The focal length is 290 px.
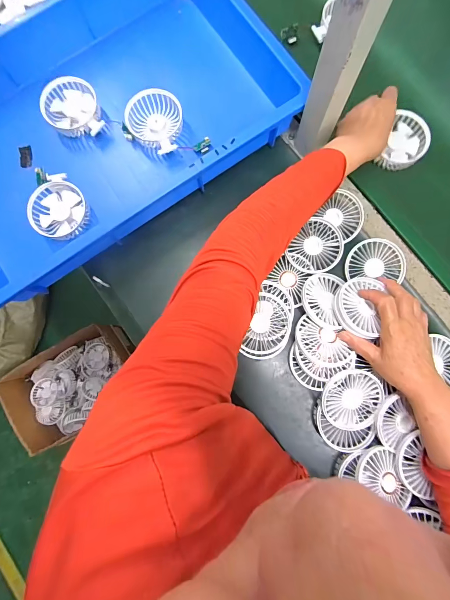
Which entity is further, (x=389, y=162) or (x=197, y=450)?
(x=389, y=162)

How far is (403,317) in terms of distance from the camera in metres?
0.384

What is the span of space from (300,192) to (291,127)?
0.218 m

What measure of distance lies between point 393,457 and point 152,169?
0.572 meters

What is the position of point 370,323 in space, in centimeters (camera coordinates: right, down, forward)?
(20.4, 3.3, 40.6)

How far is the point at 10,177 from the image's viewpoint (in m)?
0.552

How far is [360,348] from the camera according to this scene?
399 millimetres

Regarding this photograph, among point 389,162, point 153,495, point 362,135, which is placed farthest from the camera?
point 389,162

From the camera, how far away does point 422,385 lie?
35.4cm

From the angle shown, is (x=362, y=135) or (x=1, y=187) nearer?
(x=362, y=135)

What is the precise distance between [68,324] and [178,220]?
89.4 centimetres

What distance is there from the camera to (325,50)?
1.061 ft

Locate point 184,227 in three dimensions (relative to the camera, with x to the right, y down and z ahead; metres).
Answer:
(-0.070, -0.124, 0.492)

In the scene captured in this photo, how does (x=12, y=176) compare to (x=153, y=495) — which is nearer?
(x=153, y=495)

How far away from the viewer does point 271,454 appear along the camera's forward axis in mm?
302

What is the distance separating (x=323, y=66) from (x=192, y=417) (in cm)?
40.3

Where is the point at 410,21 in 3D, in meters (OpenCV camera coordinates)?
(0.321, -0.481, 0.499)

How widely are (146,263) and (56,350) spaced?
1.956ft

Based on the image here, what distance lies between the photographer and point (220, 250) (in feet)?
0.970

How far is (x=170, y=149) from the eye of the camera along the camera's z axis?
18.21 inches

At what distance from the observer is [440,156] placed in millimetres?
474

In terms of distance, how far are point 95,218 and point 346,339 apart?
1.426 feet

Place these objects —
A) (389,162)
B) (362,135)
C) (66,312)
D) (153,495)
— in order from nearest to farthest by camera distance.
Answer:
(153,495) < (362,135) < (389,162) < (66,312)
